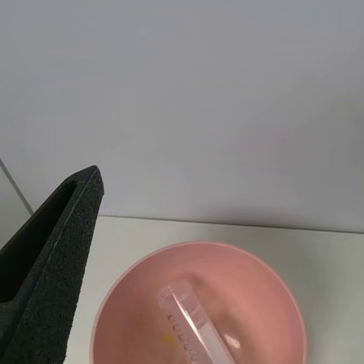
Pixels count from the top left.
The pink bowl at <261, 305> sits 12.8 inches from the camera.
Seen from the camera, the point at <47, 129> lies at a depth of 13.1 inches.
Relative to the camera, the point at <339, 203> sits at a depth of 14.7 inches.
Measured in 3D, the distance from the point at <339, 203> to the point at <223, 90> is 6.8 inches.
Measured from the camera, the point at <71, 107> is 12.2 inches away.
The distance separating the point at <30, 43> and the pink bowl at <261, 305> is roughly 10.0 inches.
